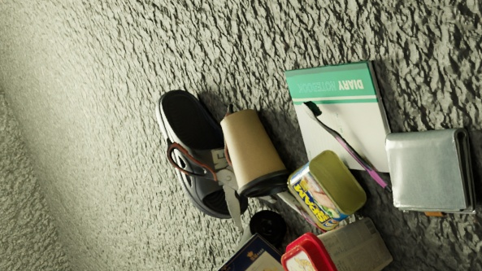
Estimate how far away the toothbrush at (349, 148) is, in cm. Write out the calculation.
Opposite edges: (304, 102), (387, 190)
Physical span across the view ≈ 16.6 cm
Span in pixels = sqrt((387 - 304)^2 + (190 - 102)^2) = 121 px
Focal length ≈ 750 px
Distance from the camera = focal length * physical span / span in pixels = 750 * 16.6 / 121 = 102.9 cm
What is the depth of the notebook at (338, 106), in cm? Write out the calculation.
Opposite edges: (351, 62), (351, 169)
Physical span across the view ≈ 14.8 cm
Span in pixels = 169 - 62 = 107 px
Distance from the camera = focal length * physical span / span in pixels = 750 * 14.8 / 107 = 103.7 cm
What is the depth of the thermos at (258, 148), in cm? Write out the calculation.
Opposite edges: (242, 109), (267, 195)
Physical span across the view ≈ 14.7 cm
Span in pixels = sqrt((267 - 242)^2 + (195 - 109)^2) = 90 px
Distance from the camera = focal length * physical span / span in pixels = 750 * 14.7 / 90 = 122.5 cm
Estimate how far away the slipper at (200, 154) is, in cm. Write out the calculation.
Opposite edges: (181, 90), (212, 217)
Physical span across the view ≈ 23.6 cm
Span in pixels = sqrt((212 - 181)^2 + (217 - 90)^2) = 131 px
Distance from the camera = focal length * physical span / span in pixels = 750 * 23.6 / 131 = 135.1 cm
